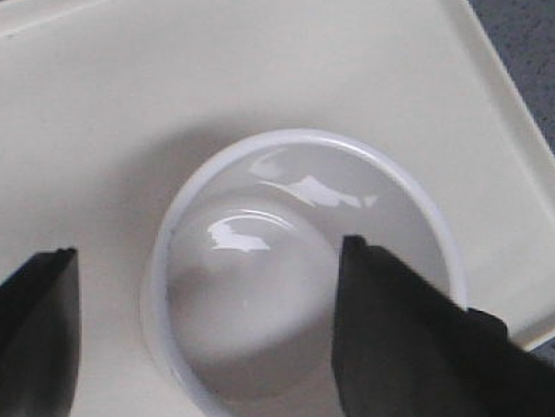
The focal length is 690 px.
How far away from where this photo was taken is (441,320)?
0.307ft

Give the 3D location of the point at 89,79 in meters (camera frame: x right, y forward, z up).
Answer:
(-0.079, 0.284, 0.054)

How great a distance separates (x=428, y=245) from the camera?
227 millimetres

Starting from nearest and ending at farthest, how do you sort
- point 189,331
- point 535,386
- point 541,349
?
1. point 535,386
2. point 189,331
3. point 541,349

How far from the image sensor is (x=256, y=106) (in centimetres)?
30.3

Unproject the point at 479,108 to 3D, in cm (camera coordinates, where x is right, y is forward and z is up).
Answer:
(9.4, 33.2, 4.7)

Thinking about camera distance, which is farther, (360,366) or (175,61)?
(175,61)

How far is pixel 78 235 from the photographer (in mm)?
273

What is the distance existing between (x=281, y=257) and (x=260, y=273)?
0.011 m

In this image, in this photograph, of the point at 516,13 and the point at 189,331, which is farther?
the point at 516,13

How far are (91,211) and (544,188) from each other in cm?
20.2

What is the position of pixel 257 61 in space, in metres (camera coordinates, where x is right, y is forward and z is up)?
(-0.009, 0.306, 0.066)

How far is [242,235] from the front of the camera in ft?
0.956

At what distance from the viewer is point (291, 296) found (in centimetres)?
29.3

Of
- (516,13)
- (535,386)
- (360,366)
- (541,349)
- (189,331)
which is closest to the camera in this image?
(535,386)

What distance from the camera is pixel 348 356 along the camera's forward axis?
0.379 feet

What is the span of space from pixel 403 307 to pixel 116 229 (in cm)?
19.8

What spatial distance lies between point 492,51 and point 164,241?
0.200 m

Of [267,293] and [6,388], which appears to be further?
[267,293]

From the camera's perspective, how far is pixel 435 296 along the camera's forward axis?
0.101m

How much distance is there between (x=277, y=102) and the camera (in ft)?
1.003

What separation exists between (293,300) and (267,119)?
78mm

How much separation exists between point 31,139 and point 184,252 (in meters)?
0.078
